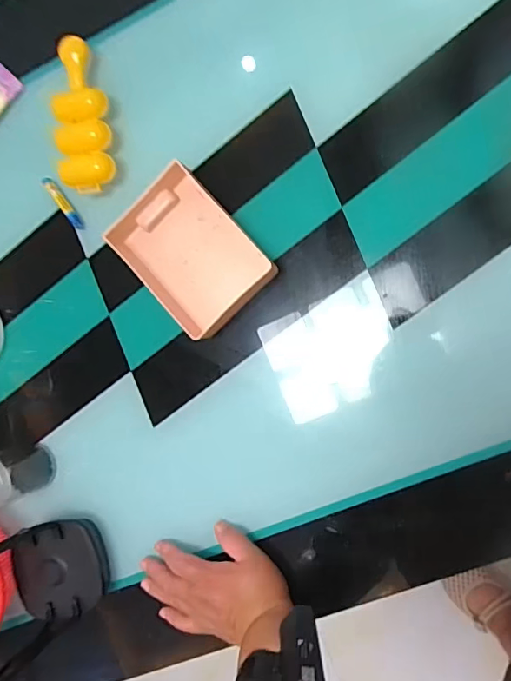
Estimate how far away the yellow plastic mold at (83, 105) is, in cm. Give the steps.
Endpoints: (73, 35), (89, 194)
Real size ≈ 17.6 cm
Size in pixels = sqrt((89 - 73)^2 + (194 - 35)^2) = 160 px
Focal length ≈ 480 px
Depth = focal length * real size / size in pixels = 480 * 17.6 / 160 = 52.8 cm
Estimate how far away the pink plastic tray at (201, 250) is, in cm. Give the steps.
Endpoints: (138, 198), (239, 308)
Real size ≈ 15.9 cm
Size in pixels = sqrt((239 - 138)^2 + (308 - 198)^2) = 149 px
Depth = focal length * real size / size in pixels = 480 * 15.9 / 149 = 51.2 cm
